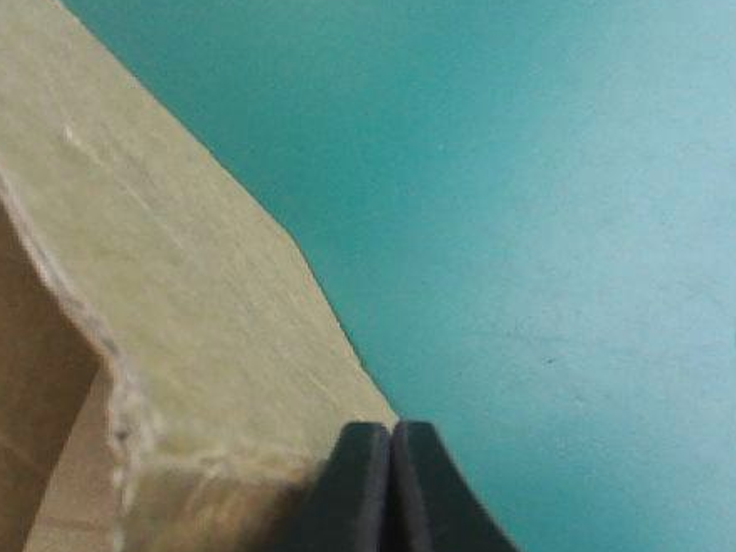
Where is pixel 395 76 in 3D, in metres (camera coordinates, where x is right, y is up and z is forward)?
(0.009, 0.067, 0.275)

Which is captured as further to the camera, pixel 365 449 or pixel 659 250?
pixel 659 250

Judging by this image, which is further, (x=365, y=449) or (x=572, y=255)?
(x=572, y=255)

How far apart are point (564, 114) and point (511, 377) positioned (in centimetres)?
8.4

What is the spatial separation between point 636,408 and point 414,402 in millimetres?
65

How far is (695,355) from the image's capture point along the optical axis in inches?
9.28

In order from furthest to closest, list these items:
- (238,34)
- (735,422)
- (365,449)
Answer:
1. (238,34)
2. (735,422)
3. (365,449)

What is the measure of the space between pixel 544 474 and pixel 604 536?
23 mm

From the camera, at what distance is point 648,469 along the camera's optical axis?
23.3 cm

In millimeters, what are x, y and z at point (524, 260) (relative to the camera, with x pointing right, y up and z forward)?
(48, 5, 253)

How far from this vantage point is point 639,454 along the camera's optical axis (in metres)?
0.235

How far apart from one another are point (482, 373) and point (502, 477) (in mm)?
31

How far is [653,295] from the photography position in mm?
242

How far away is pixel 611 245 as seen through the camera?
0.247 m

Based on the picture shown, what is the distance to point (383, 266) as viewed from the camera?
0.263 metres

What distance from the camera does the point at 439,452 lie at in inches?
4.23

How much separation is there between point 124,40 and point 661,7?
0.610 ft

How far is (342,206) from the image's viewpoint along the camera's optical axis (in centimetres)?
27.1

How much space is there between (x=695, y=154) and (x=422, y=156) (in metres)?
0.083

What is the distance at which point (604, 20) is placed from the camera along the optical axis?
0.261 meters

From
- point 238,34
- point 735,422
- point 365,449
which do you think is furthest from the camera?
point 238,34

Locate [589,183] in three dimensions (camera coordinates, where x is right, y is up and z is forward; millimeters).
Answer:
(68, 29, 252)

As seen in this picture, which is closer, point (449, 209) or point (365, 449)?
point (365, 449)
